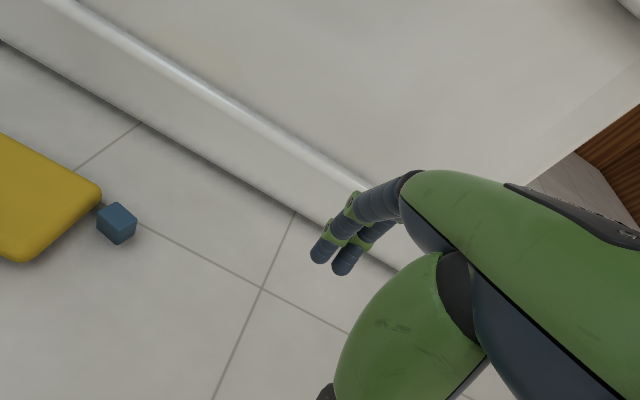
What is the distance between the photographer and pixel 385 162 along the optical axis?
21.30 inches

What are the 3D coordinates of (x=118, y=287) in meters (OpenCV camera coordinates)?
(-0.251, 0.109, 0.418)

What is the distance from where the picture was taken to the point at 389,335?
7.9cm

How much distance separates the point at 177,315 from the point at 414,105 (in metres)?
0.426

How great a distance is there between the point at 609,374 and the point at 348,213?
0.455 feet

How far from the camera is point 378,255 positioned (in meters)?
0.653

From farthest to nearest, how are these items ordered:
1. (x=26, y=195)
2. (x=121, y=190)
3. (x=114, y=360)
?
(x=121, y=190)
(x=26, y=195)
(x=114, y=360)

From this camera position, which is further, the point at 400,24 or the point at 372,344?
the point at 400,24

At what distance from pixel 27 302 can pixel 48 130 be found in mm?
269

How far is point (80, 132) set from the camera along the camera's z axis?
524 millimetres

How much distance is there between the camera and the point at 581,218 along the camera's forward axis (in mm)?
66

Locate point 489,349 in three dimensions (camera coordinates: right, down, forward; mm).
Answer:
(32, 28, 64)

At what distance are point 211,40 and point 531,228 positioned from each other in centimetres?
51.6

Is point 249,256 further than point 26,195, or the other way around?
point 249,256

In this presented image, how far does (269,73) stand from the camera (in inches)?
19.38

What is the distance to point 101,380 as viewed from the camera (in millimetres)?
356

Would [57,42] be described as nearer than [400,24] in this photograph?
No

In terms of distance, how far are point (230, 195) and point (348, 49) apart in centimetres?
31.2

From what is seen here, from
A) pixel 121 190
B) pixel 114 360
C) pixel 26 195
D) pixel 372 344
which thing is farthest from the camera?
pixel 121 190

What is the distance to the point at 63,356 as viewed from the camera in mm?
353

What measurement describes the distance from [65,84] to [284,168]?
39.6 cm

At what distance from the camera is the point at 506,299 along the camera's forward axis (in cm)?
6.1

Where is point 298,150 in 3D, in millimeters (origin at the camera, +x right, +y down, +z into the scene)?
(-35, -81, 547)
